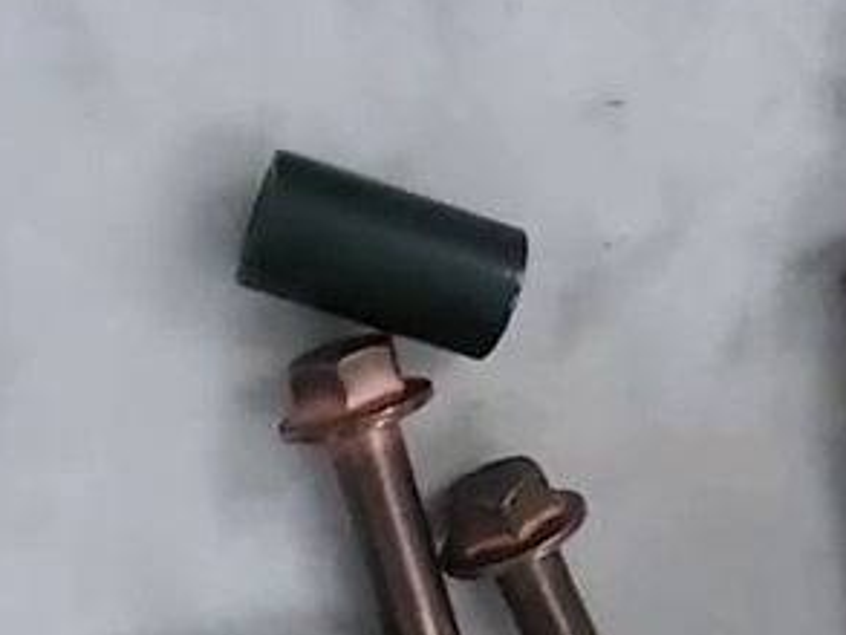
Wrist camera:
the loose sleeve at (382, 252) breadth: 18 mm
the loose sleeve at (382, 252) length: 36 mm
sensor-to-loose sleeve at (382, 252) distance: 167 mm
